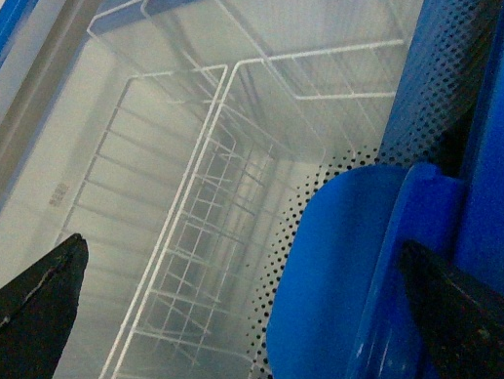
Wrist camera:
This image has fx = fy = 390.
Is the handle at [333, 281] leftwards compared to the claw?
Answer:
no
